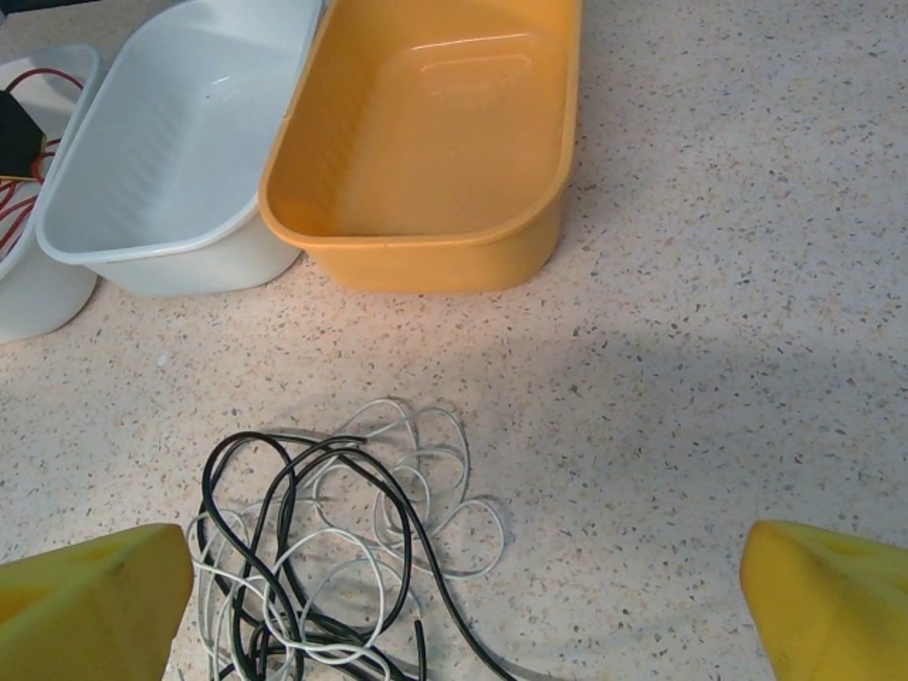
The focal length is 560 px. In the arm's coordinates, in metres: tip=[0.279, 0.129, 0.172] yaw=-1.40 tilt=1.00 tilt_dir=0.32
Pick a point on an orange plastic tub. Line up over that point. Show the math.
Orange plastic tub: at (417, 173)
Going straight down, the gripper lands at: (554, 619)
Error right in the picture ≈ -0.062 m
Error up in the picture ≈ 0.261 m
Picture right, in the arm's axes = (cos(yaw), sin(yaw)) = (cos(-1.40), sin(-1.40)) = (0.170, -0.985)
Picture up, in the arm's axes = (-sin(yaw), cos(yaw)) = (0.985, 0.170)
Move = error right × picture right + error up × picture up = -0.062 × (0.170, -0.985) + 0.261 × (0.985, 0.170) = (0.247, 0.105) m
Goal = tip + move = (0.279, 0.129) + (0.247, 0.105) = (0.526, 0.234) m
Length of the move = √(0.247² + 0.105²) = 0.268 m
Lined up before moving (within 0.02 m)? 0.268 ≥ 0.02, so no
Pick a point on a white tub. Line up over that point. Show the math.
White tub: at (149, 206)
Going straight down, the gripper lands at: (554, 619)
Error right in the picture ≈ -0.269 m
Error up in the picture ≈ 0.280 m
Picture right, in the arm's axes = (cos(yaw), sin(yaw)) = (cos(-1.40), sin(-1.40)) = (0.170, -0.985)
Picture up, in the arm's axes = (-sin(yaw), cos(yaw)) = (0.985, 0.170)
Move = error right × picture right + error up × picture up = -0.269 × (0.170, -0.985) + 0.280 × (0.985, 0.170) = (0.230, 0.313) m
Goal = tip + move = (0.279, 0.129) + (0.230, 0.313) = (0.509, 0.442) m
Length of the move = √(0.230² + 0.313²) = 0.388 m
Lined up before moving (within 0.02 m)? 0.388 ≥ 0.02, so no
